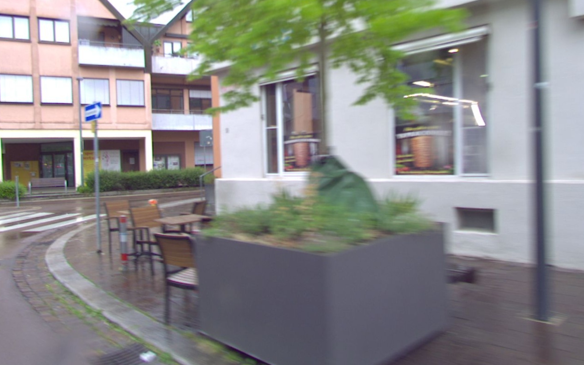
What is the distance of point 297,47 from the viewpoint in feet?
9.68

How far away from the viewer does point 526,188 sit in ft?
19.4

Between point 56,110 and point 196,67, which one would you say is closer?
point 196,67

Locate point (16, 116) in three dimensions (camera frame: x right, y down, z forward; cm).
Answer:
(-1497, -348, 2434)

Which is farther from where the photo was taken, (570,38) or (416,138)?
(416,138)

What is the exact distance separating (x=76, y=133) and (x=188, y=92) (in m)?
8.40

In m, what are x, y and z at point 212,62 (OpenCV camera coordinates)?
(-0.75, -1.11, 4.33)

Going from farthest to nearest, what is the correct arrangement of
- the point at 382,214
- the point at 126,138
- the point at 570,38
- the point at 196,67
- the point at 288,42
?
the point at 126,138
the point at 570,38
the point at 196,67
the point at 382,214
the point at 288,42

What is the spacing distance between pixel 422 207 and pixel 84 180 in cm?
2461

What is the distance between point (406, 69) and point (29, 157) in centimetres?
3128

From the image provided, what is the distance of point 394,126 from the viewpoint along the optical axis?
24.0 feet

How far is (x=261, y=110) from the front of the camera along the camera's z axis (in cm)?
931

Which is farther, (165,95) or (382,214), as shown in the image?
(165,95)

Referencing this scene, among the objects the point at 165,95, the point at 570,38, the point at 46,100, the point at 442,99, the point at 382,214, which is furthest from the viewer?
the point at 165,95

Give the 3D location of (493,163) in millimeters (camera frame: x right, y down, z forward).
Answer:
(2691, -256, 6312)

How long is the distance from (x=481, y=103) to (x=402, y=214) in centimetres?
369

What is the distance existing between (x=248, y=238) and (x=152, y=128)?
21.3m

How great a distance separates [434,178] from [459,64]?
1582mm

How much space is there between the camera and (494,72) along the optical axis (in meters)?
6.58

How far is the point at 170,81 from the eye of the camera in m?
30.7

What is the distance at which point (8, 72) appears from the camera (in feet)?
79.1

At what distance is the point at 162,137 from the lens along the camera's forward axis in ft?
100

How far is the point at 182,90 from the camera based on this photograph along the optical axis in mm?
31141
